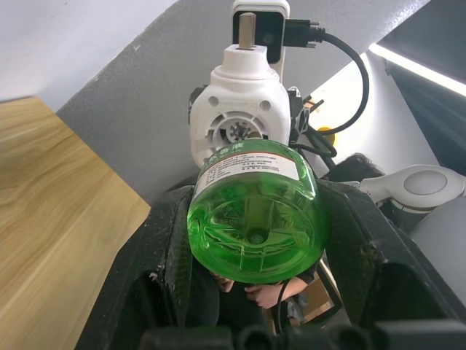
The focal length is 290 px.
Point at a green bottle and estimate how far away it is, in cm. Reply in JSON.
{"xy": [258, 224], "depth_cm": 8.7}
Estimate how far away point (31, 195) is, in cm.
38.1
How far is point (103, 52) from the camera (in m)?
0.57
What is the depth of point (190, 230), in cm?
8.6
